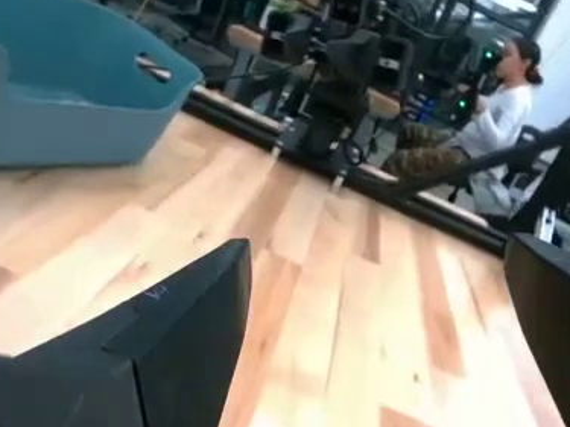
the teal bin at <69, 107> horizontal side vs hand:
Left
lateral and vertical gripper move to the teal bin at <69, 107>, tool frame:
226 mm left, then 32 mm down
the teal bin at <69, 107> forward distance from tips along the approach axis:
298 mm
